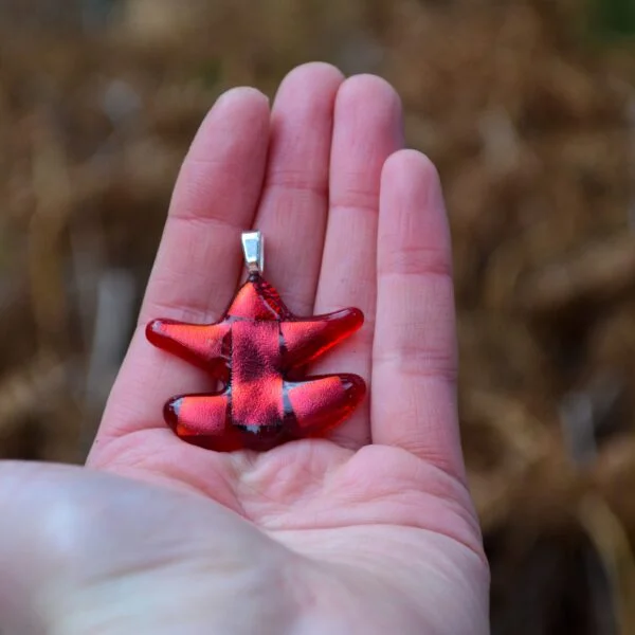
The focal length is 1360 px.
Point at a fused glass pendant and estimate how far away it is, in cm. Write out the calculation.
Pixel: (258, 369)
Edges: (165, 405), (360, 325)
Apparent size = √((360 − 165)² + (405 − 325)²) = 211 px
Physical size ≈ 4.0 cm
Distance from the camera = focal length × physical size / apparent size = 1360 × 4.0 / 211 = 25.8 cm
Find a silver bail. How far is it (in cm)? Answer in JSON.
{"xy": [253, 251], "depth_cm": 26.6}
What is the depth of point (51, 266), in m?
0.355
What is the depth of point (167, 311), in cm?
26.4
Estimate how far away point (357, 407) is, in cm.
25.2
